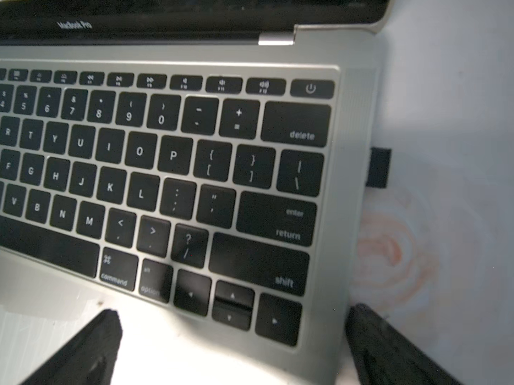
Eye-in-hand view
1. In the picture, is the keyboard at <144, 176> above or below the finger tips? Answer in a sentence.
The keyboard at <144, 176> appears above the finger tips in the picture.
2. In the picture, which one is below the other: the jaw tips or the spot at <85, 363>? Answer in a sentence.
The spot at <85, 363> appears below the jaw tips in the picture.
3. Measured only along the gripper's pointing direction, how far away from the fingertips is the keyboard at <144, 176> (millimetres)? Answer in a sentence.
Looking down the gripper's axis, the fingertips are behind the keyboard at <144, 176> by 44 millimetres.
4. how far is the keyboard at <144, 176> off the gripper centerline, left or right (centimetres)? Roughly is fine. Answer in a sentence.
The side-to-side move that centers the gripper on the keyboard at <144, 176> is 4 centimetres to the left.
